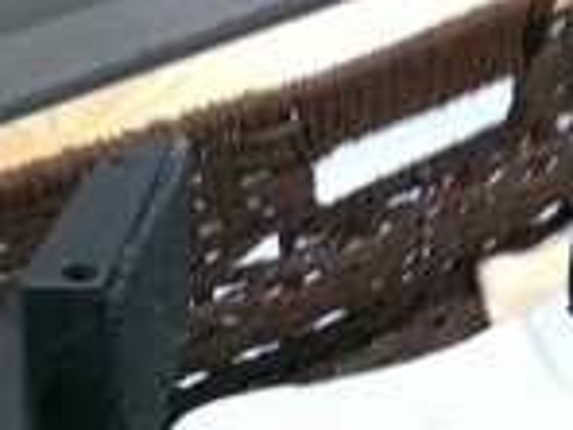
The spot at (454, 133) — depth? That's 27.0 cm.
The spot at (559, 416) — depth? That's 25.7 cm.
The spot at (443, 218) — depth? That's 28.3 cm.
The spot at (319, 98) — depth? That's 23.2 cm.
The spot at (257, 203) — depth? That's 24.4 cm.
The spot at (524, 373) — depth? That's 26.7 cm.
